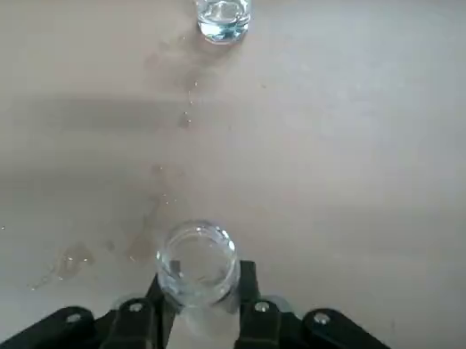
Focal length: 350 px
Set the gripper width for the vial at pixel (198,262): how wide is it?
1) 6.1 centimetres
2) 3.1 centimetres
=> 2
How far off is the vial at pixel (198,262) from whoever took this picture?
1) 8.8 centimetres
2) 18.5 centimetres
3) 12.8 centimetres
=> 3
